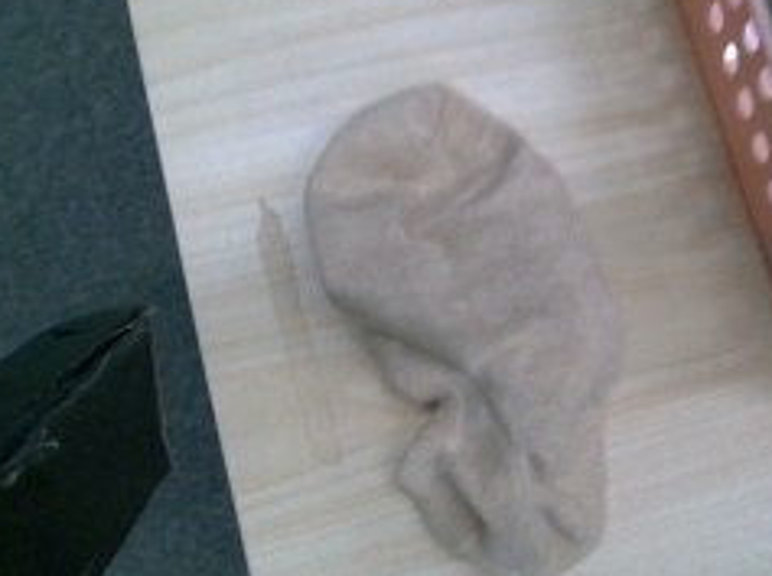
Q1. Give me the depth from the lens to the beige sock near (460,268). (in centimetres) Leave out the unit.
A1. 22.8

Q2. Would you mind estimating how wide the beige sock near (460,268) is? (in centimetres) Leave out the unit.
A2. 7.6

